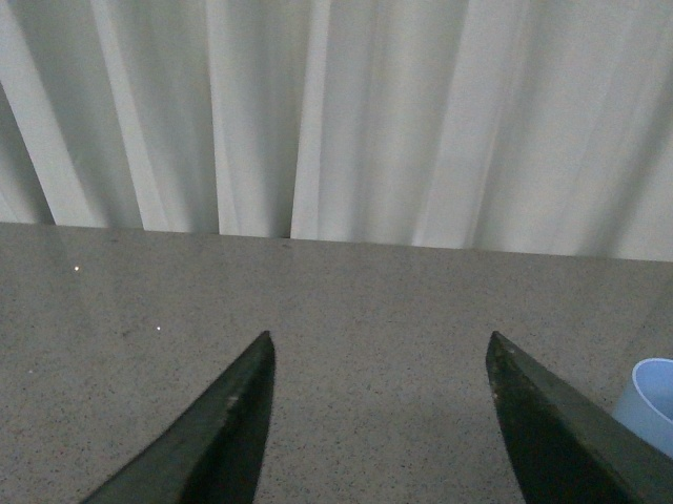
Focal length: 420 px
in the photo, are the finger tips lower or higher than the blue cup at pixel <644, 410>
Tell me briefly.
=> The finger tips are higher in the photo.
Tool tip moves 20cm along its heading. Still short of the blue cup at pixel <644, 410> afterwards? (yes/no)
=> No.
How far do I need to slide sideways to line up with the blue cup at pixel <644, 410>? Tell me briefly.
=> That's 21.8cm right.
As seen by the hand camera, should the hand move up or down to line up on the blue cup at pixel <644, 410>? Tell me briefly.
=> It's down.
